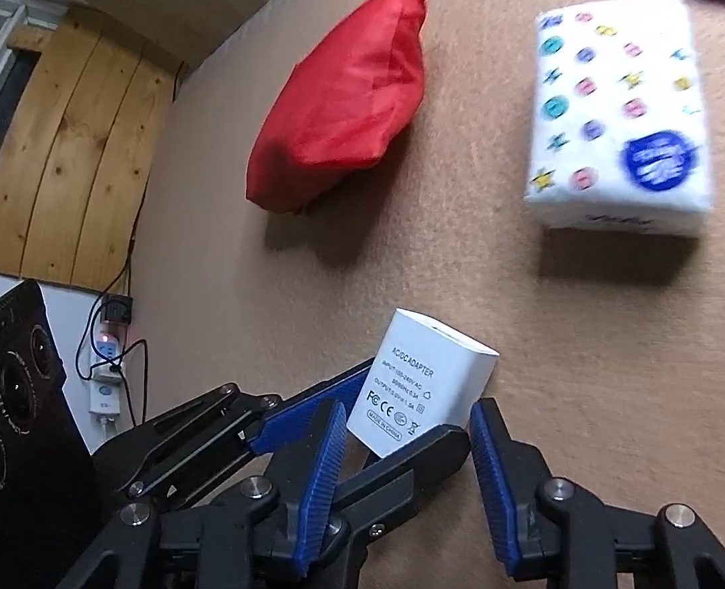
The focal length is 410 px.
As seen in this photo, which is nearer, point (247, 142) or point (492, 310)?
point (492, 310)

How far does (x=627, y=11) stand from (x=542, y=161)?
0.062 meters

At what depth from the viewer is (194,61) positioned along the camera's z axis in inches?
20.70

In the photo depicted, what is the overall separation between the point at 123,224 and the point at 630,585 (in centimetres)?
69.8

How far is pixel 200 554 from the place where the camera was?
0.197 ft

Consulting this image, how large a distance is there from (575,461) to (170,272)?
0.407m

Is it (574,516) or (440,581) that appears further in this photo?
(440,581)

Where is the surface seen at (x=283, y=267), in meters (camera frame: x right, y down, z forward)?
(-0.046, -0.016, 0.239)

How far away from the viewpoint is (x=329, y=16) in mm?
267

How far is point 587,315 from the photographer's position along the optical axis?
0.114 m

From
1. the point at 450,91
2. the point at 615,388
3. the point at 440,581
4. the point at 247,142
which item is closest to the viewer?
the point at 615,388

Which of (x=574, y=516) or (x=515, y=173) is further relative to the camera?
(x=515, y=173)

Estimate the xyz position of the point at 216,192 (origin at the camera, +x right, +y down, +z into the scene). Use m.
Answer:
(-0.130, -0.090, 0.341)

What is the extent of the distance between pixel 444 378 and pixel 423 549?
80 mm

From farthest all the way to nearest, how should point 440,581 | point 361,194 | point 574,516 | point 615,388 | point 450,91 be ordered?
point 361,194, point 450,91, point 440,581, point 615,388, point 574,516

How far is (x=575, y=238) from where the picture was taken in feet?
0.394

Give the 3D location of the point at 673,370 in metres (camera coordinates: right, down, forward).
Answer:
(0.087, 0.022, 0.091)

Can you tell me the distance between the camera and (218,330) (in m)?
0.291

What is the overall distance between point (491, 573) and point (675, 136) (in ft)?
0.499

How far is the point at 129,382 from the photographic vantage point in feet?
1.588

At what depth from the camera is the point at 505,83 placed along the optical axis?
0.483 ft

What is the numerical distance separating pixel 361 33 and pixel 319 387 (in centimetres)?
14.4

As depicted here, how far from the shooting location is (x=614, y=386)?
0.104 metres
